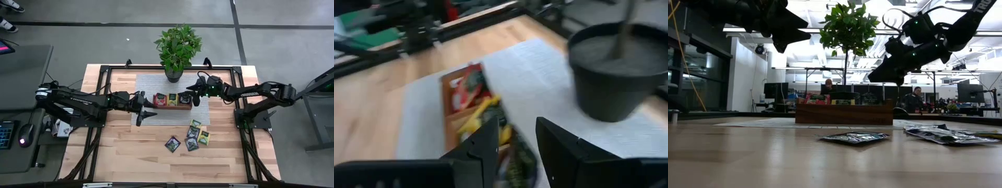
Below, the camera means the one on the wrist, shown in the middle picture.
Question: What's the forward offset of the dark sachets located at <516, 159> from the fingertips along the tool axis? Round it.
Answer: 2 cm ahead.

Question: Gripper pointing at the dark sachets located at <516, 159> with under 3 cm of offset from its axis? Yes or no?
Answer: No

